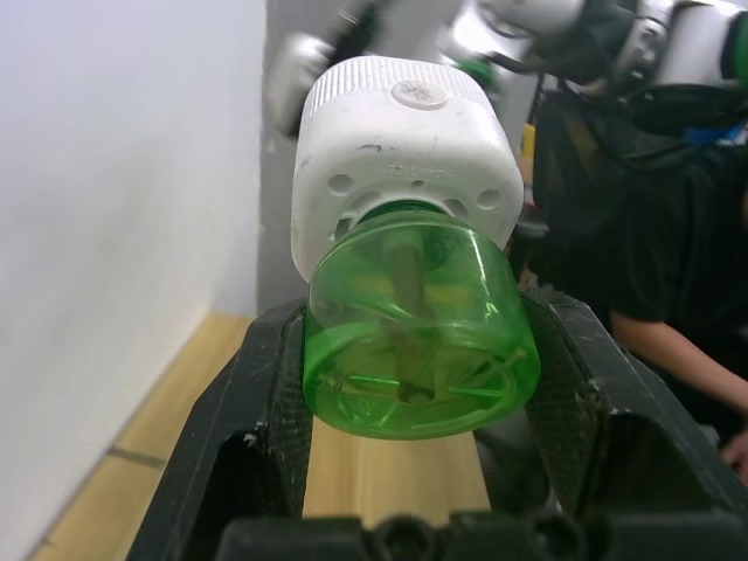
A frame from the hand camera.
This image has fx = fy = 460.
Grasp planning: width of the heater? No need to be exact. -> about 2 inches
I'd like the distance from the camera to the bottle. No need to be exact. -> about 3 inches
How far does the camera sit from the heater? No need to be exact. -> about 4 inches
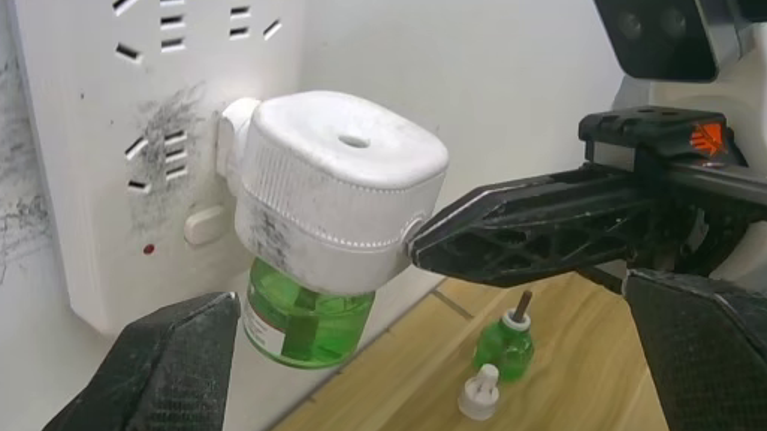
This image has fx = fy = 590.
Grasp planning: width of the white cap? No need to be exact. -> about 1 inch
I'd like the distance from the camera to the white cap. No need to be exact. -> about 17 inches
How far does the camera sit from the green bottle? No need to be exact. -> about 7 inches
